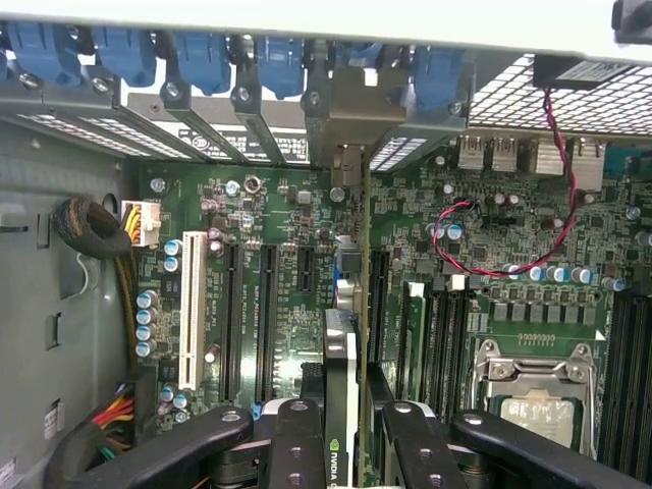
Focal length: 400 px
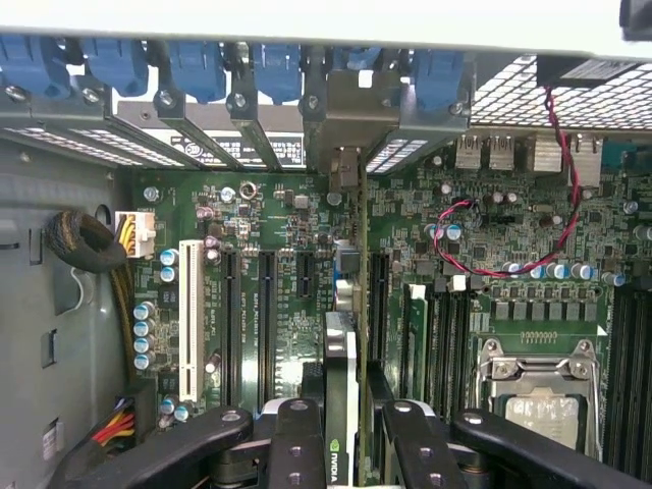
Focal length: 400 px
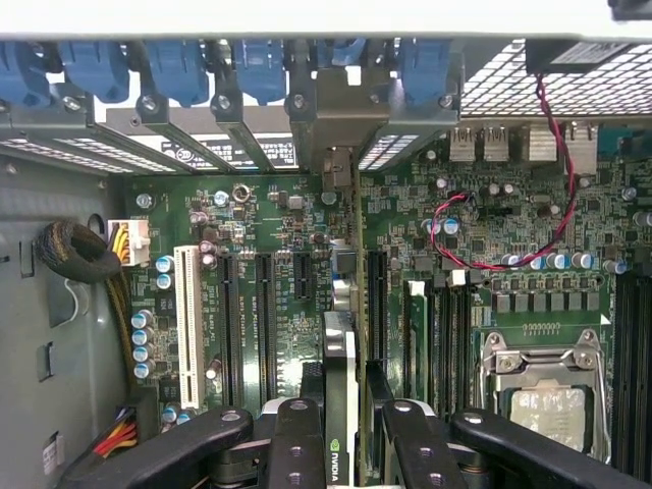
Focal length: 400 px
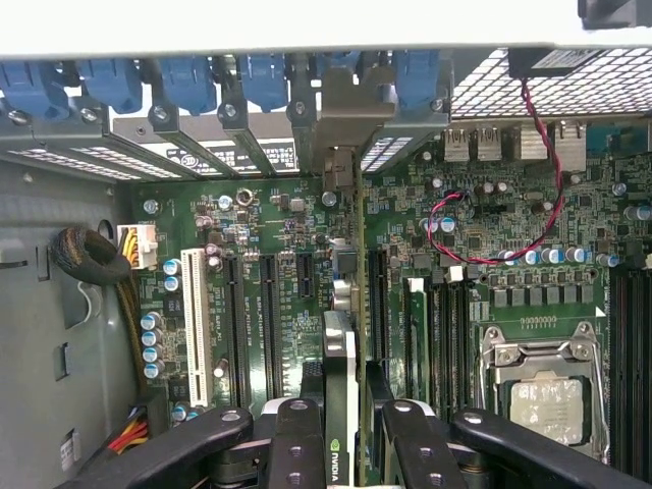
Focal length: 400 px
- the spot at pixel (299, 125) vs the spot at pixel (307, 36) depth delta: 4 centimeters
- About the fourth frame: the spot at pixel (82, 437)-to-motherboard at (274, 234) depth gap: 5 centimeters
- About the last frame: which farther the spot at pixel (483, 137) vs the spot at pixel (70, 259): The spot at pixel (483, 137)
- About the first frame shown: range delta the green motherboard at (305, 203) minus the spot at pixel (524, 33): 15 centimeters
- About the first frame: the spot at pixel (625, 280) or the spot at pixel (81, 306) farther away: The spot at pixel (625, 280)
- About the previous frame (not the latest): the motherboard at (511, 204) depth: 22 centimeters
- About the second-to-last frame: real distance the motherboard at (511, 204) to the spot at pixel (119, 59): 20 centimeters
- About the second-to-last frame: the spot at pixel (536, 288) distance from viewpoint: 23 centimeters
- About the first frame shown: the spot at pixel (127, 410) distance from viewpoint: 20 centimeters
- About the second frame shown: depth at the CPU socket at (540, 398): 23 centimeters
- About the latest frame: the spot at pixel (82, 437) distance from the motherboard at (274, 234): 13 centimeters
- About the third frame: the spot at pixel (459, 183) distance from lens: 22 centimeters
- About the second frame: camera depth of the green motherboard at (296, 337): 23 centimeters
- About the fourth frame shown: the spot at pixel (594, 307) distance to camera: 24 centimeters
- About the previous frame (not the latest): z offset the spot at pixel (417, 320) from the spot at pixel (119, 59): 12 centimeters
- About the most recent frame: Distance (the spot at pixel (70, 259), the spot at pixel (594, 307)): 28 centimeters
